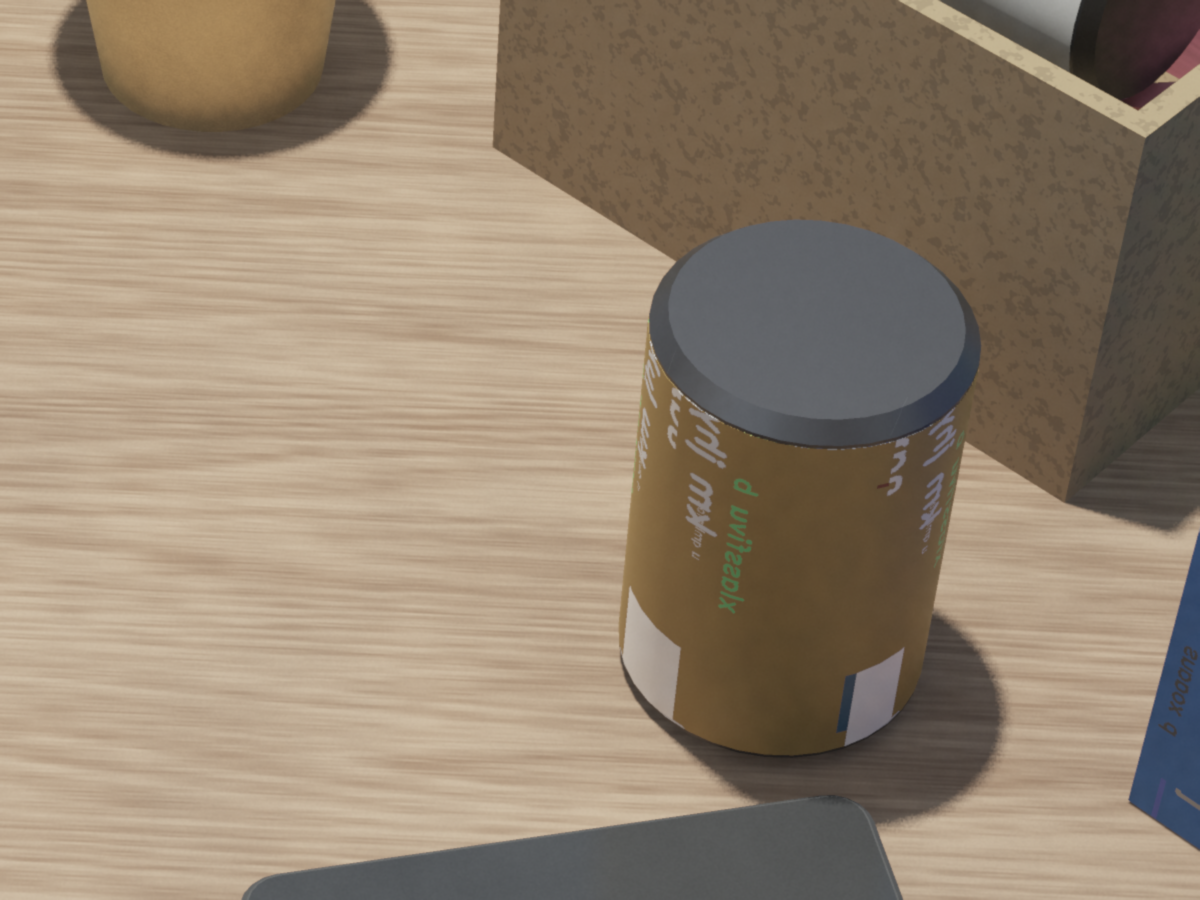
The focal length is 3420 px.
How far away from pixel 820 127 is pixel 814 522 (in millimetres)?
154

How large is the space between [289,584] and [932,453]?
0.177 m

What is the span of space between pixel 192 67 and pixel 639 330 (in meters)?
0.146

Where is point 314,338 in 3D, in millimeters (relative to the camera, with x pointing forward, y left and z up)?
(902, 75, 29)

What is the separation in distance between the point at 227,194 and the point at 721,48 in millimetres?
153

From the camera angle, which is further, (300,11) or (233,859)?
(300,11)

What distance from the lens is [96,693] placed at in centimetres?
80.8

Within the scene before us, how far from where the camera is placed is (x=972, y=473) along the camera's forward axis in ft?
2.890

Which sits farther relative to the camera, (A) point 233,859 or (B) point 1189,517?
(B) point 1189,517

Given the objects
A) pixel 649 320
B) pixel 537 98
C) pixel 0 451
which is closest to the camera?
pixel 649 320

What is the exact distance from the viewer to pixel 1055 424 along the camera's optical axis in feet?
2.829

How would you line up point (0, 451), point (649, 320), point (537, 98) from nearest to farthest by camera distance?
point (649, 320), point (0, 451), point (537, 98)

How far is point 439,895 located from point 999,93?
0.233m

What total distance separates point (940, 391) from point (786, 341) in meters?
0.036

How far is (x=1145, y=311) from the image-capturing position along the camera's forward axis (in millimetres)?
849

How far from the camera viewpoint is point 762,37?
0.864 metres

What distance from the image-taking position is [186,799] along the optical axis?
0.787m

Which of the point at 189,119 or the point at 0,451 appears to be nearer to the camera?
the point at 0,451

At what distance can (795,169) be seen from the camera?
881mm

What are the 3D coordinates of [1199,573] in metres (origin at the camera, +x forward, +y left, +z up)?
(0.747, -0.131, -0.027)

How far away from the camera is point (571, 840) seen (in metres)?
0.775

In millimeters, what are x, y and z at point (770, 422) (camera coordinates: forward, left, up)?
(732, -37, 6)

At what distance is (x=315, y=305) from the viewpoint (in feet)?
2.990
